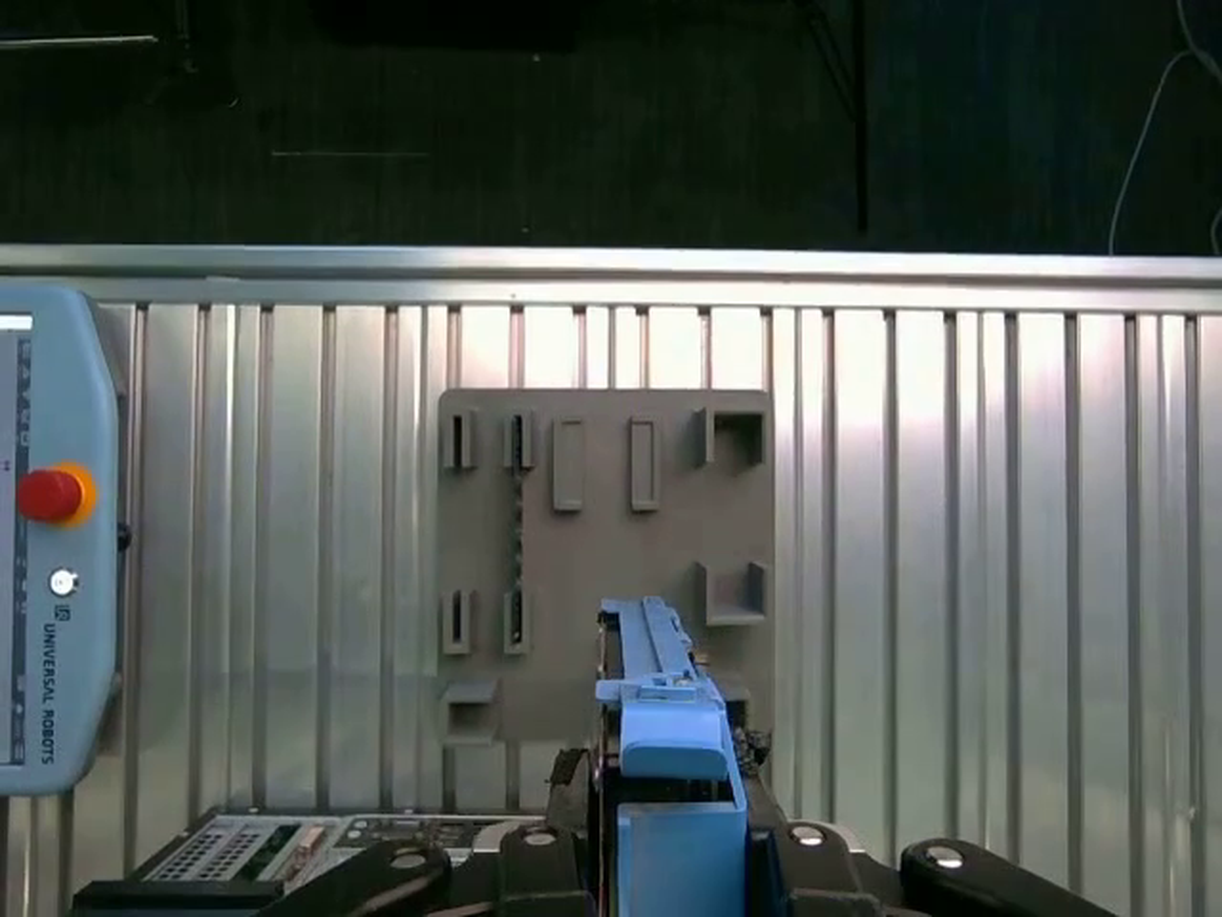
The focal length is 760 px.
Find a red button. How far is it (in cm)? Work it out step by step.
Pixel: (48, 495)
Opposite edges: (49, 470), (49, 522)
Span in pixels = 522 - 470 = 52 px
Physical span ≈ 2.8 cm
Distance = focal length * physical span / span in pixels = 760 * 2.8 / 52 = 40.9 cm
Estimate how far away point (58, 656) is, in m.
0.426
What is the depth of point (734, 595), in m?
0.461
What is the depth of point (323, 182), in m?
1.282
